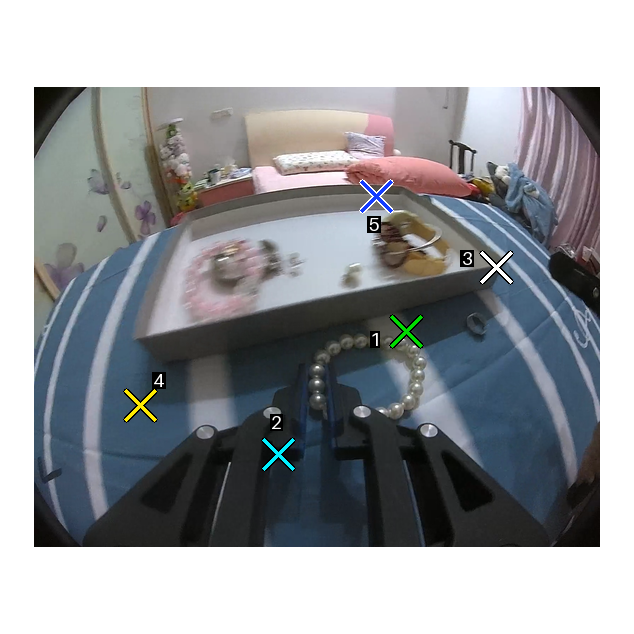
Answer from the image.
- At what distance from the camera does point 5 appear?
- Roughly 272 millimeters from the viewpoint.
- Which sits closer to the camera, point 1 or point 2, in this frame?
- point 2
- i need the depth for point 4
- Looks like 104 millimeters.
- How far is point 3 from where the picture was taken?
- Around 144 millimeters.
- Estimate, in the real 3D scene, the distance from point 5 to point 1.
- It's about 227 millimeters.
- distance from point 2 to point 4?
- Around 117 millimeters.
